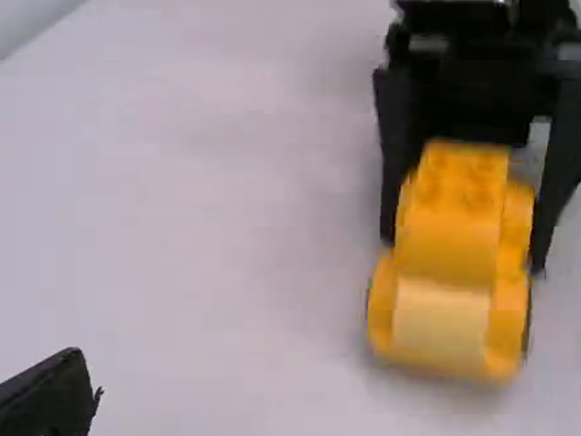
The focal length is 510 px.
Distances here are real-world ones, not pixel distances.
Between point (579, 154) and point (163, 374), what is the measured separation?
189 mm

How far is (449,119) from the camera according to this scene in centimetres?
25.4

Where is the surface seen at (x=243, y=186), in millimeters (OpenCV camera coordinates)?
(-26, -18, 289)

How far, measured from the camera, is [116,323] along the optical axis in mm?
237

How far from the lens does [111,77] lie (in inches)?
15.25

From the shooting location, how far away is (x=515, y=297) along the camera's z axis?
16.9 cm

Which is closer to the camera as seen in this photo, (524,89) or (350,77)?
(524,89)

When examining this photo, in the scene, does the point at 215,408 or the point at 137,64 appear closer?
the point at 215,408

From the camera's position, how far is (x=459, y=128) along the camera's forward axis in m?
0.252

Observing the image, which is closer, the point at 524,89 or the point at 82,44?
the point at 524,89

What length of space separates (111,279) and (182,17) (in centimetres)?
28.3

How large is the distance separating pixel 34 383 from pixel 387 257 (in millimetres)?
131

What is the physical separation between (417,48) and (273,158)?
0.365 feet

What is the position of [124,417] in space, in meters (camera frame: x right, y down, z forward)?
(-0.064, 0.077, 0.207)

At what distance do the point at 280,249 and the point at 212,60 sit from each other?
0.198 m

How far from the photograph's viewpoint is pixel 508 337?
16.8cm

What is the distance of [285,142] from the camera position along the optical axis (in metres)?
0.312

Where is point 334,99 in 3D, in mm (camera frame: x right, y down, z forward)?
(30, -80, 339)

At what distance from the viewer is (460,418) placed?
0.189 meters

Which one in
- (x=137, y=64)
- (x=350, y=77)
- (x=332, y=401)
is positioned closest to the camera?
(x=332, y=401)

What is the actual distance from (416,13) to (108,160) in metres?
0.213

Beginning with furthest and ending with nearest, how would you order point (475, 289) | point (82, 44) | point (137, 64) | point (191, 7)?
point (191, 7)
point (82, 44)
point (137, 64)
point (475, 289)

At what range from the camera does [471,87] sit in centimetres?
21.3
